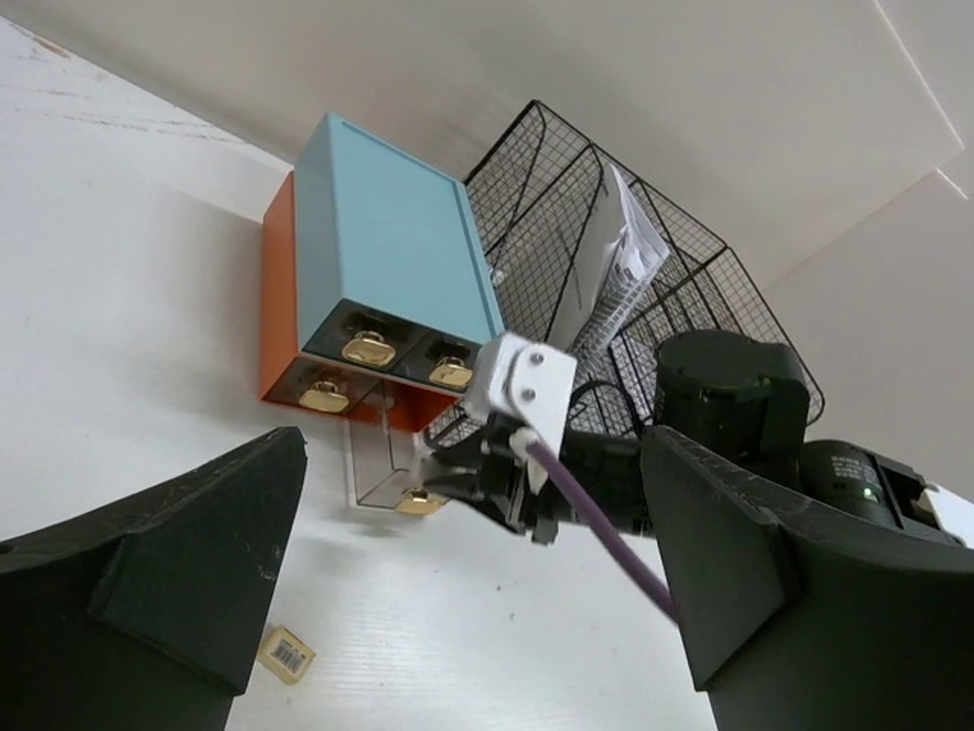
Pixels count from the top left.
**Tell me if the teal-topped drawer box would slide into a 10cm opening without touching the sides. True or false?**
False

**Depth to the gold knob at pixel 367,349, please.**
Approx. 44.7cm

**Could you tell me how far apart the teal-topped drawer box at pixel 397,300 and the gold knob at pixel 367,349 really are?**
Approx. 4.3cm

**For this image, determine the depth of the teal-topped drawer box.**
Approx. 45.2cm

